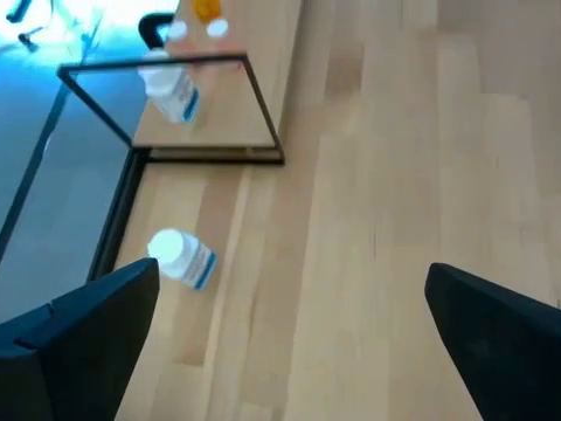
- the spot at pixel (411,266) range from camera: 39.9 centimeters
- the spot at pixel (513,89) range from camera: 45.6 centimeters
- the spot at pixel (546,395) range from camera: 6.9 centimeters
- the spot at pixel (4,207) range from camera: 164.2 centimeters
